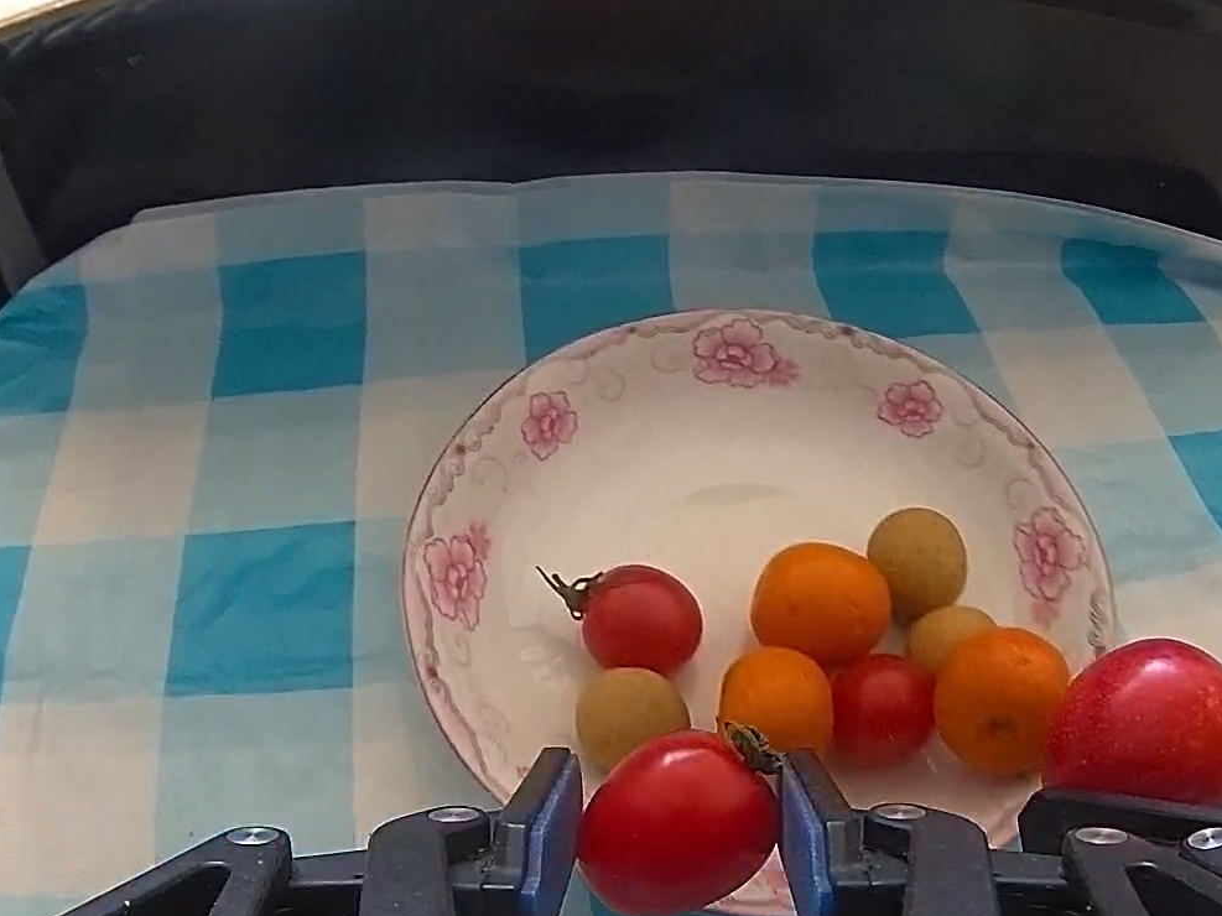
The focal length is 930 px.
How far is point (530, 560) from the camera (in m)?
0.247
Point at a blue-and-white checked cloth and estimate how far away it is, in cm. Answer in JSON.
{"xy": [195, 576], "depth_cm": 24.6}
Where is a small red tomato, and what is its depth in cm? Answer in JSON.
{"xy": [679, 823], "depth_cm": 13.7}
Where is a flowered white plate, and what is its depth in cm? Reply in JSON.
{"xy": [724, 415], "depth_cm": 28.0}
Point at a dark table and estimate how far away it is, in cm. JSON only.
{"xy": [691, 45], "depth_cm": 27.2}
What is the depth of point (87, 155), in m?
0.251
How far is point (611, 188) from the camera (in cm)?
31.1
